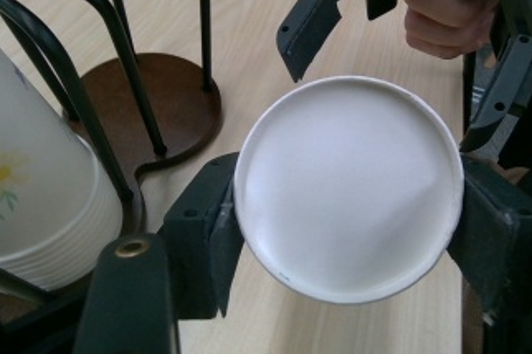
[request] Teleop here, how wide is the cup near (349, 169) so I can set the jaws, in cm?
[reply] A grasp on the cup near (349, 169) requires a jaw opening of about 5.3 cm.
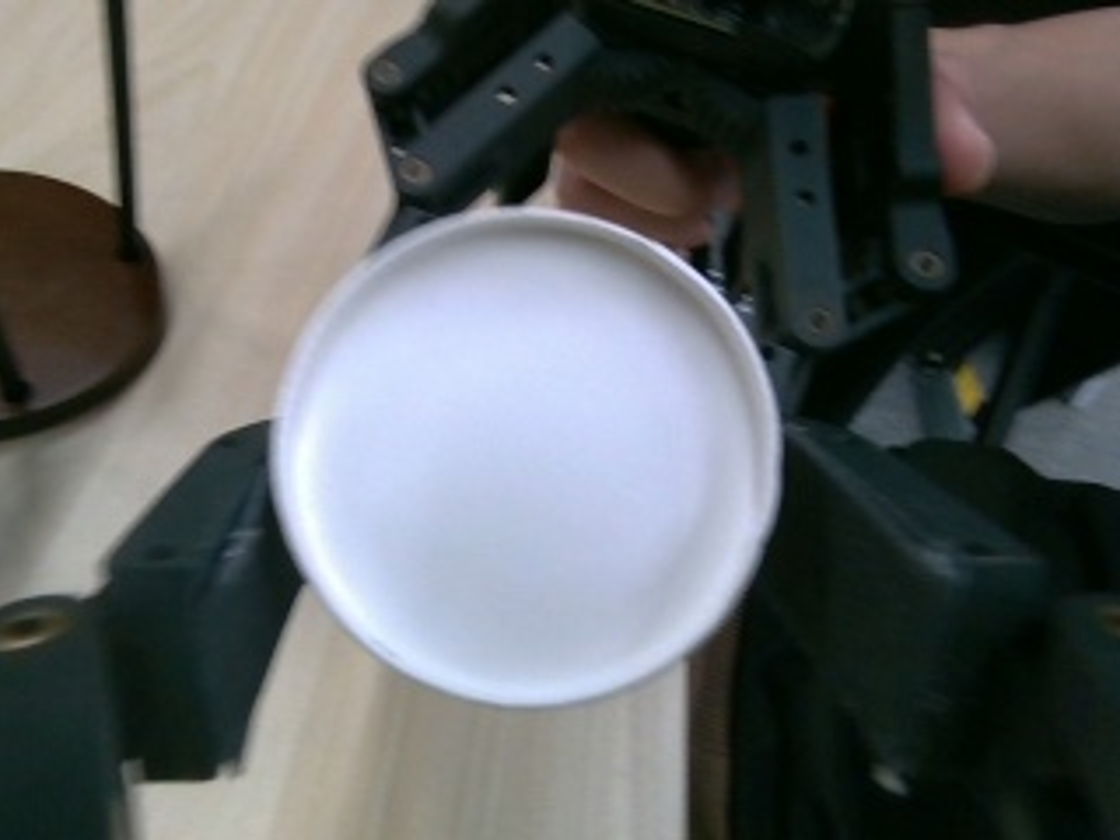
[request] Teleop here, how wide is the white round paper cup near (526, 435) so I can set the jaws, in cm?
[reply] A grasp on the white round paper cup near (526, 435) requires a jaw opening of about 5.8 cm.
